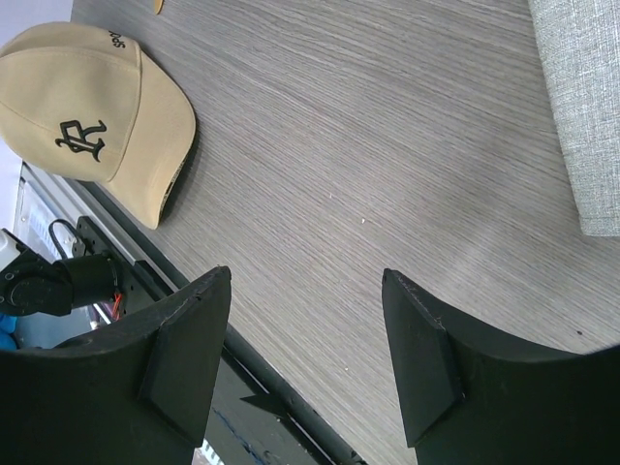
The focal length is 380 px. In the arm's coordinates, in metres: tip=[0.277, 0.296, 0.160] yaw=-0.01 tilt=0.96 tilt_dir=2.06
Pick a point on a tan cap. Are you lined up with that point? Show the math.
Tan cap: pixel (91, 111)
Where the gripper would land, going straight down: (422, 247)
Error right in the image: about -0.312 m
Error up in the image: about 0.122 m
Image right, in the arm's axes = (cos(yaw), sin(yaw)) = (cos(-0.01), sin(-0.01)) = (1.000, -0.010)
Image up, in the arm's axes = (-sin(yaw), cos(yaw)) = (0.010, 1.000)
Move = error right * image right + error up * image up = -0.312 * (1.000, -0.010) + 0.122 * (0.010, 1.000) = (-0.311, 0.125) m
New position = tip + move = (0.277, 0.296) + (-0.311, 0.125) = (-0.034, 0.421) m
Length of the move = sqrt((-0.311)^2 + 0.125^2) = 0.335 m
Lined up (within 0.02 m)? 0.335 >= 0.02, so no
